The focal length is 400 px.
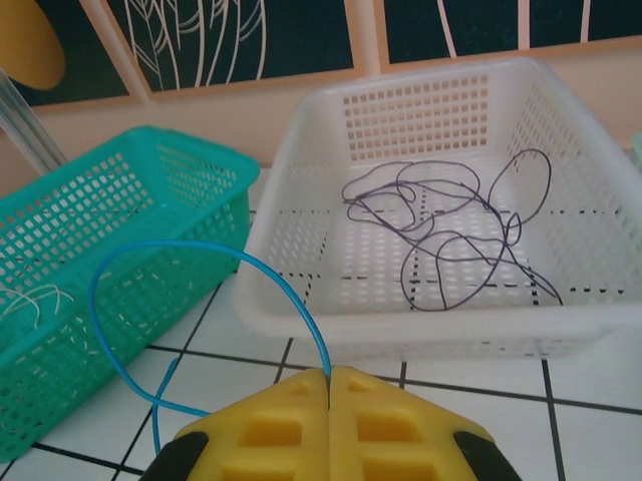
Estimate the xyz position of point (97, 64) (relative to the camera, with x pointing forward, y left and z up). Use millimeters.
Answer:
(571, 324, 262)

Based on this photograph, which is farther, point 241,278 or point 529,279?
point 529,279

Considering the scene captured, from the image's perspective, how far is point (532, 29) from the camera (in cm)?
40.7

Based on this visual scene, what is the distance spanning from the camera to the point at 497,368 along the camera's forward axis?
0.29 metres

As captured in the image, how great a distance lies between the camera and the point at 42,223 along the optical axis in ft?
1.50

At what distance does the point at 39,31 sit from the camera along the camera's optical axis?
55.8cm

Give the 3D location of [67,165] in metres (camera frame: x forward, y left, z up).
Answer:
(0.465, 0.300, 0.094)

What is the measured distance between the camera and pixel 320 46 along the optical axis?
1.551 feet

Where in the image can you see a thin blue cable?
(201, 247)

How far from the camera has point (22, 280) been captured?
452mm

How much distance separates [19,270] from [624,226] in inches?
22.73

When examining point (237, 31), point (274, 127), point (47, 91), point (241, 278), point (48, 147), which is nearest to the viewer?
point (241, 278)

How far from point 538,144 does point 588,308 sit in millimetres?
230

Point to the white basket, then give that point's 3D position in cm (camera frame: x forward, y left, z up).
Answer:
[331, 180], at (46.8, -1.3, 7.5)

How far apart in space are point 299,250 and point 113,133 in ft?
1.61

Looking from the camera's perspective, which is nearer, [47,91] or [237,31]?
[237,31]

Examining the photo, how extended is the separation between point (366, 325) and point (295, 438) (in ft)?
0.49

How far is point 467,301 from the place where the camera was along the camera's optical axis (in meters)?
0.33

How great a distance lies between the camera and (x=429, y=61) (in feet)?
1.49
